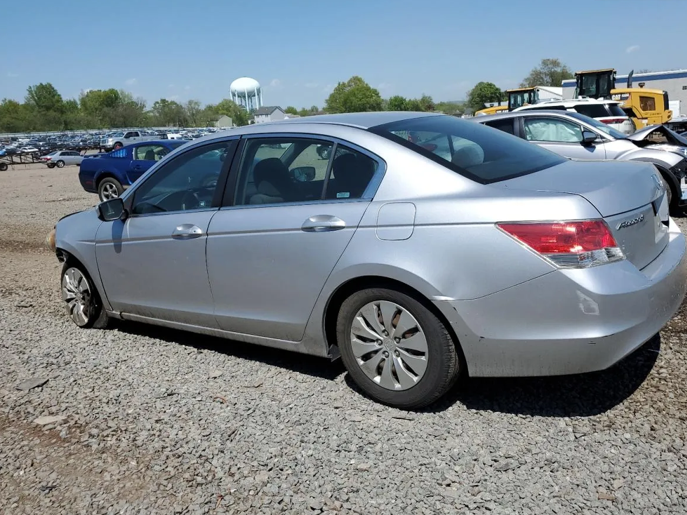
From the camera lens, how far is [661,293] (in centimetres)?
299

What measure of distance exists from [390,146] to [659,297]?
1.60 meters

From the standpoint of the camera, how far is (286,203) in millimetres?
3628

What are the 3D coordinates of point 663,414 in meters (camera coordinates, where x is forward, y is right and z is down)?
(3.11, 1.68, 0.82)

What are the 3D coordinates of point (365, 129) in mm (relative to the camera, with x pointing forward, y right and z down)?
(3520, 129, -755)

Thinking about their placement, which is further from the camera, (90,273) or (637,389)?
(90,273)

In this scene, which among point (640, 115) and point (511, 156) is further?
point (640, 115)

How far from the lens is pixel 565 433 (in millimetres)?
3022

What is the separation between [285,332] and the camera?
12.1ft

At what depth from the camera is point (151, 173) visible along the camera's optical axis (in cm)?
443

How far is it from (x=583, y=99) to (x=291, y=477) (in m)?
20.0

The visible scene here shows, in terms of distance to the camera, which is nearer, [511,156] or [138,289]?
[511,156]

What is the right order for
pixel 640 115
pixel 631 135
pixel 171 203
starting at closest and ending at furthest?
pixel 171 203 < pixel 631 135 < pixel 640 115

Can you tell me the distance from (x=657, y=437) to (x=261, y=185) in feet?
8.60

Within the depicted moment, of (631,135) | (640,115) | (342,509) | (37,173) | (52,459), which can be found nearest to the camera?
(342,509)

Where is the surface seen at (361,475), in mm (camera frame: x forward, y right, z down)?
(2831, 87, 1029)

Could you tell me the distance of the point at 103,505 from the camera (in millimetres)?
2750

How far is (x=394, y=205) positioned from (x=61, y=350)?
313cm

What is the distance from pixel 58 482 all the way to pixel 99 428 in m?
0.52

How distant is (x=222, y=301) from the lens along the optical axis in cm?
394

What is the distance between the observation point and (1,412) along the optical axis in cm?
376

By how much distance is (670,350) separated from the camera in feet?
12.7

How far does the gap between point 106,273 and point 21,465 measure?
1847 millimetres
